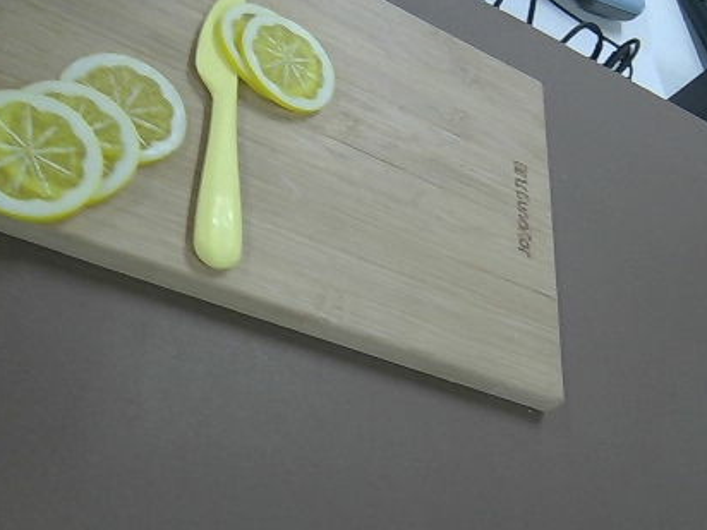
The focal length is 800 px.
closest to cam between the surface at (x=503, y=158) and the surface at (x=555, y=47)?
The surface at (x=503, y=158).
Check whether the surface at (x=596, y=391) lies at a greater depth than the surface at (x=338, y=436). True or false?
True.
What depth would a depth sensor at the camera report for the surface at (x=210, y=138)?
379 mm.
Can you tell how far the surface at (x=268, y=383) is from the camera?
362 mm.
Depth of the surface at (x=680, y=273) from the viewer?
566 mm.
